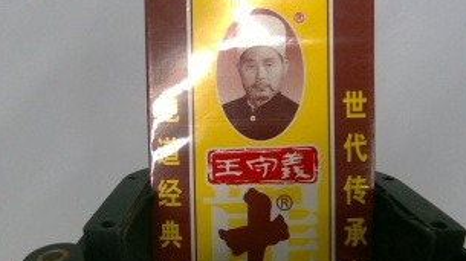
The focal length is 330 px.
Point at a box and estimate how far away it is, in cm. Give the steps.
Location: (260, 54)
Edge pixels: (152, 172), (373, 172)
Size in the image = 373 - 152 = 221 px
Physical size ≈ 5.2 cm
Distance = focal length · physical size / size in the image = 330 · 5.2 / 221 = 7.8 cm
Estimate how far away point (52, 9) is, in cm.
14.5
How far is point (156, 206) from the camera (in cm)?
8.0
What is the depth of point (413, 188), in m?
0.127
